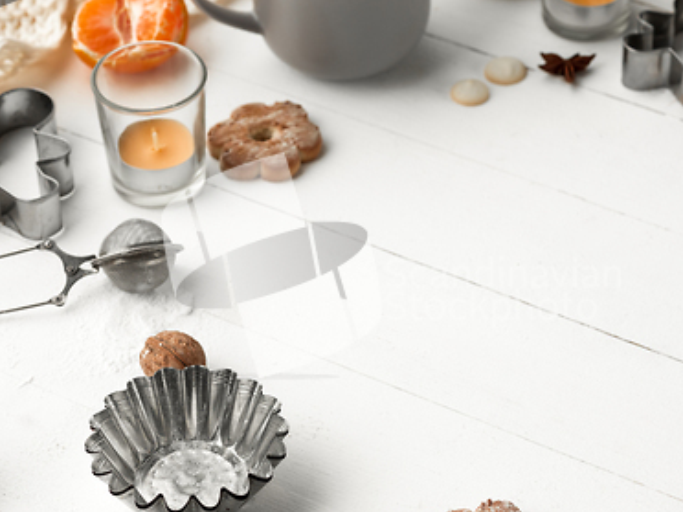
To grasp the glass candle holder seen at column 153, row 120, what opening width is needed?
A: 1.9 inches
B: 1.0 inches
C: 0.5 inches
A
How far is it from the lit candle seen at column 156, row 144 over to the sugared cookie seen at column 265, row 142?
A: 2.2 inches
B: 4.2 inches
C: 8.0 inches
A
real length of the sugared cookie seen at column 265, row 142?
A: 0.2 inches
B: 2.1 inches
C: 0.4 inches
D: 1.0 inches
B
